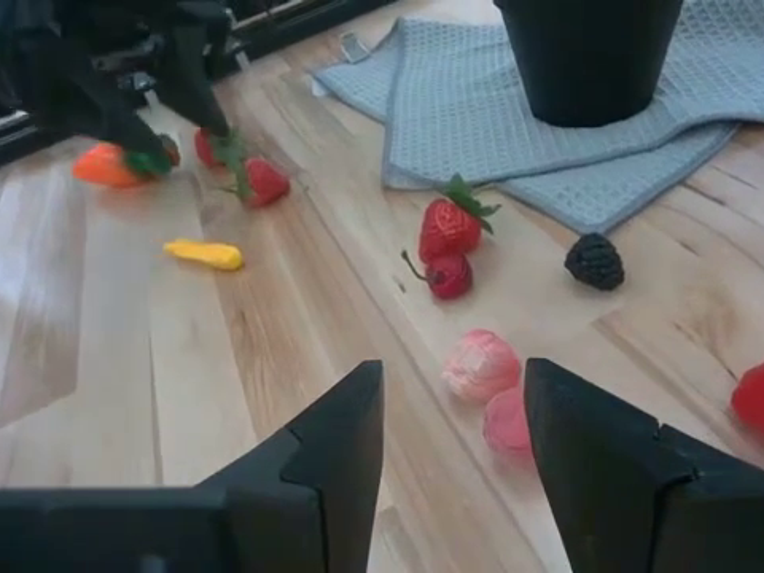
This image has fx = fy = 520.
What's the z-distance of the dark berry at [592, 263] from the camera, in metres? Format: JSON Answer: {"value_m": 0.234}
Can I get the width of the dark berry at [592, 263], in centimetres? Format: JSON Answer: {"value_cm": 2.7}
